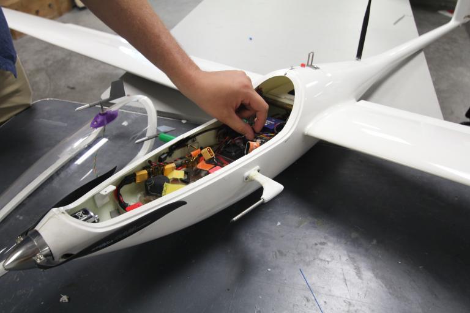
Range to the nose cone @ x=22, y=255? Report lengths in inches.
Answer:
roughly 20.0 inches
